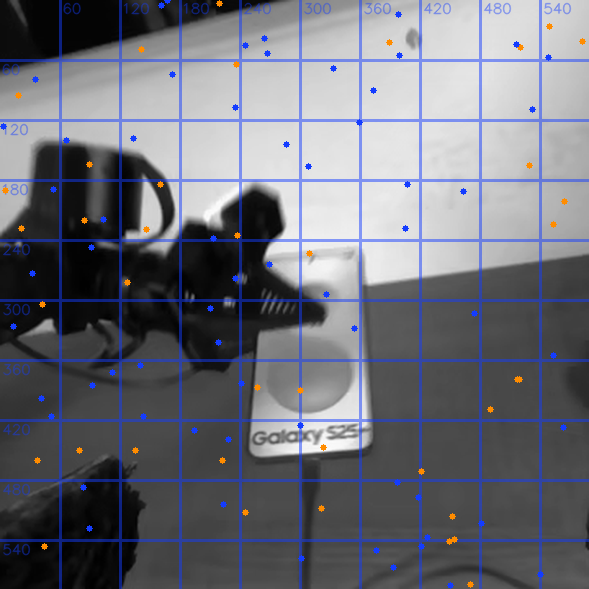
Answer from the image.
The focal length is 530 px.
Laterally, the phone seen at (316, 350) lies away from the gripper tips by 3.4 cm left.
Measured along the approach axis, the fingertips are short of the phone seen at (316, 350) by 21.9 cm.
